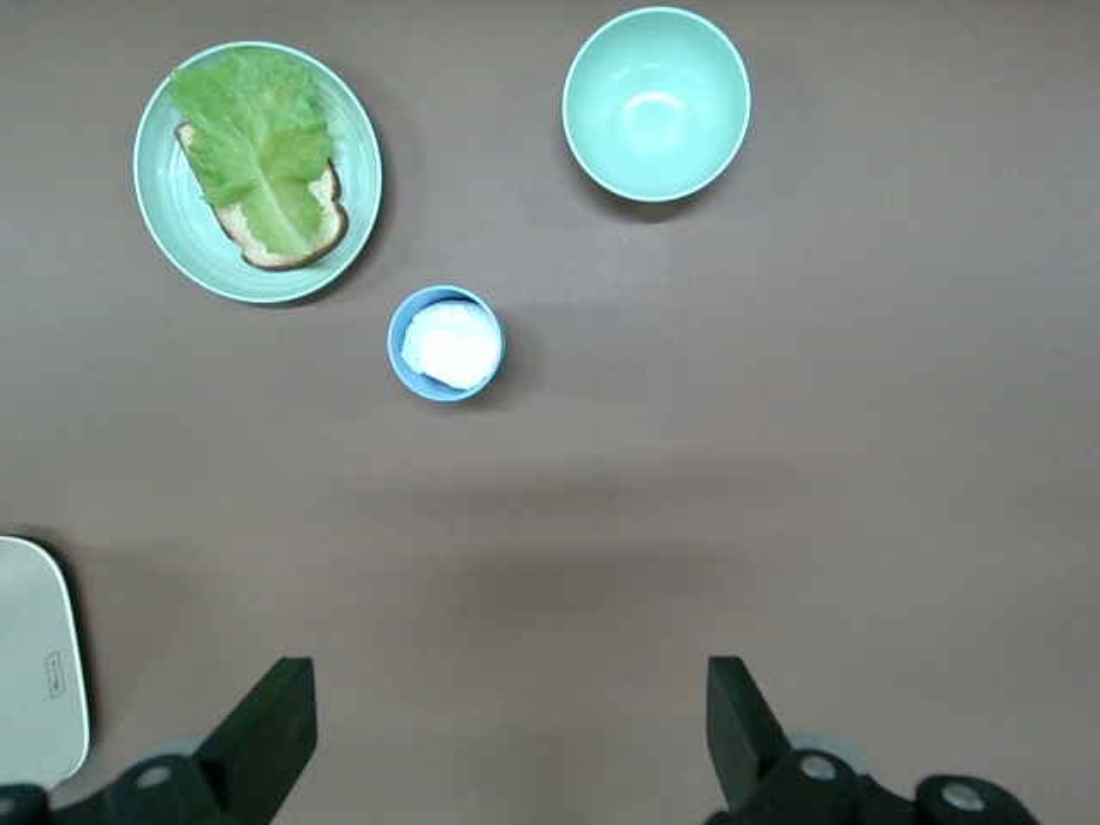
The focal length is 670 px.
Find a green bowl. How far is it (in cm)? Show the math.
Location: (655, 98)
Edge pixels: (562, 103), (750, 103)
Size in pixels = 750 − 562 = 188 px
Physical size ≈ 13.7 cm
Depth = focal length × physical size ÷ size in pixels = 670 × 13.7 ÷ 188 = 48.8 cm
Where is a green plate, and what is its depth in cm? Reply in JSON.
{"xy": [181, 222], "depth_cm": 53.8}
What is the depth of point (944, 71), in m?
0.52
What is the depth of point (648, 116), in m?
0.52
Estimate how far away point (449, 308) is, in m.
0.49
